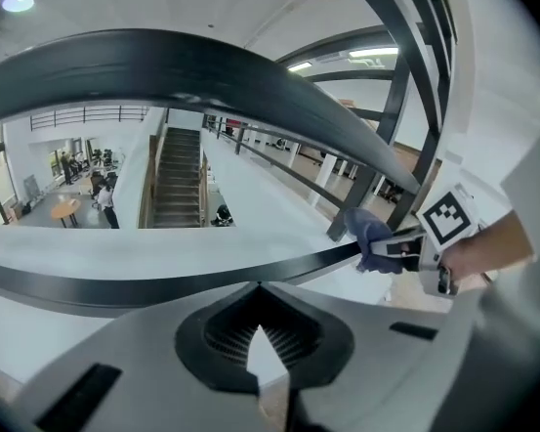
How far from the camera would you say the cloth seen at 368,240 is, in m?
0.26 metres
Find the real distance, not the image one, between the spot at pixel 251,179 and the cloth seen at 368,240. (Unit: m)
0.93 metres
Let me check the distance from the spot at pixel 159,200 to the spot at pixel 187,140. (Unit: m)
2.41 metres
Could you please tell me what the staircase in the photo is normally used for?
Walking between floors
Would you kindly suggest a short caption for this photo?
Gripper camera view beside an indoor railing
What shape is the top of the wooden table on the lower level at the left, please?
Round
